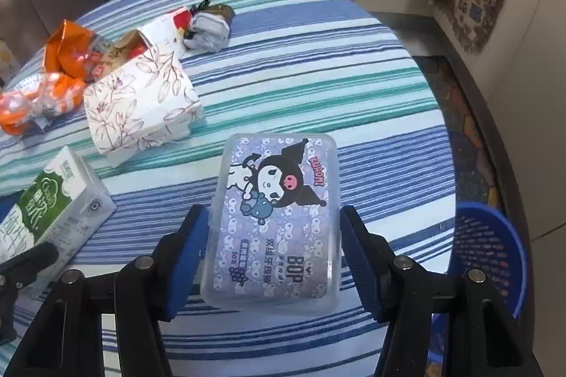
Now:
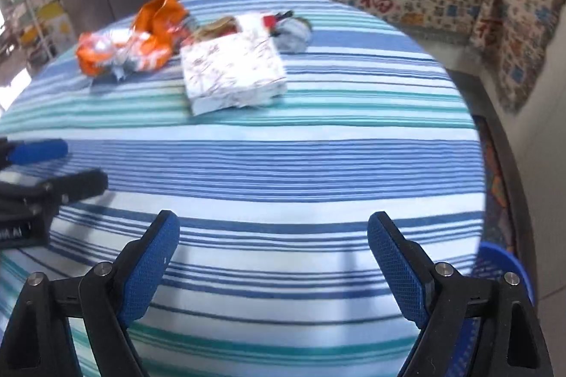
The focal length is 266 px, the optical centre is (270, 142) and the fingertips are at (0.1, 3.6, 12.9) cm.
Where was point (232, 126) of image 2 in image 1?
[156, 168]
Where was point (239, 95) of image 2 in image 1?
[151, 136]
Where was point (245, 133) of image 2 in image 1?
[169, 176]
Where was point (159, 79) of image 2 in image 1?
[81, 118]
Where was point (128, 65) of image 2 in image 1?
[47, 112]
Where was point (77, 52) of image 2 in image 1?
out of view
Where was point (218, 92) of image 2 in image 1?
[128, 140]
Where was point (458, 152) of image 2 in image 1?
[420, 147]
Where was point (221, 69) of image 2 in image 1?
[124, 111]
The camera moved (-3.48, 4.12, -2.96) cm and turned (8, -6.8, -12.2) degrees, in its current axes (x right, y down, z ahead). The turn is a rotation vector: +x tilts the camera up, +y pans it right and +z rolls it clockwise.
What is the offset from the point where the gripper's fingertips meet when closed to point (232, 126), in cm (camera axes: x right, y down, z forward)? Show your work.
Same point in image 1: (156, 168)
Lens distortion: small
Without the rotation = (156, 168) rotated by (-8, 6.8, 12.2) degrees = (183, 183)
Shift in y = 183 − 126 = 57 px
Pixels from centre = 183 − 142 = 41 px
Depth = (focal length × move down − pixels from centre × move ahead) ÷ shift = (266 × 4.12 − 41 × (-2.96)) ÷ 57 = (1095.92 − (-121.36)) ÷ 57 = 1217.28 ÷ 57 = 21.4 cm
Right of the camera = (x − centre x) × depth ÷ focal length = (232 − 270) × 21.4 ÷ 266 = -3.1 cm
Down from the camera = (y − centre y) × depth ÷ focal length = (126 − 142) × 21.4 ÷ 266 = -1.3 cm
From the fingertips = (right, down, depth) − fingertips = (-3.1, -1.3, 21.4) − (0.1, 3.6, 12.9) = (-3.2, -4.9, 8.5) cm
Is that point where the fingertips would close? no
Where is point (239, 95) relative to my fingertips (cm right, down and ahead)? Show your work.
Same point in image 1: (151, 136)
Lens distortion: small
Without the rotation = (151, 136) rotated by (-8, 6.8, 12.2) degrees = (187, 152)
Shift in y = 152 − 95 = 57 px
Pixels from centre = 152 − 142 = 10 px
Depth = (focal length × move down − pixels from centre × move ahead) ÷ shift = (266 × 4.12 − 10 × (-2.96)) ÷ 57 = (1095.92 − (-29.6)) ÷ 57 = 1125.52 ÷ 57 = 19.7 cm
Right of the camera = (x − centre x) × depth ÷ focal length = (239 − 270) × 19.7 ÷ 266 = -2.3 cm
Down from the camera = (y − centre y) × depth ÷ focal length = (95 − 142) × 19.7 ÷ 266 = -3.5 cm
From the fingertips = (right, down, depth) − fingertips = (-2.3, -3.5, 19.7) − (0.1, 3.6, 12.9) = (-2.4, -7.1, 6.8) cm
Is that point where the fingertips would close? no
